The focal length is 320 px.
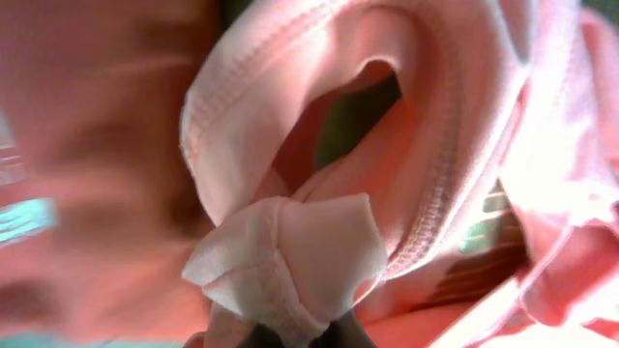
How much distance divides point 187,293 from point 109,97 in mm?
92

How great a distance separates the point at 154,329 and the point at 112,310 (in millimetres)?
21

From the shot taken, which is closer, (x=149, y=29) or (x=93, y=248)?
(x=149, y=29)

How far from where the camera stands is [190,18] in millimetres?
102

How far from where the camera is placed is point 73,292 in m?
0.139

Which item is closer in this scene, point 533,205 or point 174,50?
point 174,50

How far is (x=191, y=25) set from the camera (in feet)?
0.340

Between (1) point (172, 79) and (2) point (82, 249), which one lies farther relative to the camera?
(2) point (82, 249)

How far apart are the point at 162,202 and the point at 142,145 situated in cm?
2.4

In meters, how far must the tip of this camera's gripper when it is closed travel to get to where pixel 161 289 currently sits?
0.084

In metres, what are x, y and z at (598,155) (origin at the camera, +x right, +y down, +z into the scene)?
(0.132, -0.009, 0.142)

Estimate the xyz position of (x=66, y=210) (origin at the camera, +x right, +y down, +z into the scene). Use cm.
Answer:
(-9.7, 1.4, 12.3)

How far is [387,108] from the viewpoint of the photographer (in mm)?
136

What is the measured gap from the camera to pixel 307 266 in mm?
83

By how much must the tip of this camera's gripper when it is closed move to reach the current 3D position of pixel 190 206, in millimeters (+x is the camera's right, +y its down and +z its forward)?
(-49, -21, 34)

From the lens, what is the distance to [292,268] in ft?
0.270

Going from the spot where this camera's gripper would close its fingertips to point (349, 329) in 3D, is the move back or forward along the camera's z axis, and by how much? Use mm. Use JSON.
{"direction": "back", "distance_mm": 35}

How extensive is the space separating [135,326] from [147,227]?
0.058 m

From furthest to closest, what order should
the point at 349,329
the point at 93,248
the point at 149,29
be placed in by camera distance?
the point at 93,248, the point at 149,29, the point at 349,329

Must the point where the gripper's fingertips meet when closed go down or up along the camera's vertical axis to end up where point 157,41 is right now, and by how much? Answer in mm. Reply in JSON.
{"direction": "up", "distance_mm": 77}

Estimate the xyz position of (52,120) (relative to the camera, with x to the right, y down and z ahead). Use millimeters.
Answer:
(-85, -18, 103)

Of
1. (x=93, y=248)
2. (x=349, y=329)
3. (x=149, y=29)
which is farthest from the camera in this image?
(x=93, y=248)

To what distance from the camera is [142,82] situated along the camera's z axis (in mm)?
106

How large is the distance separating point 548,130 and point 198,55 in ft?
0.491

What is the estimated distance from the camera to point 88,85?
0.330 ft

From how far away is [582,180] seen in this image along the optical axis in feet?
0.480

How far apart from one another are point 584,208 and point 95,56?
21.6 cm
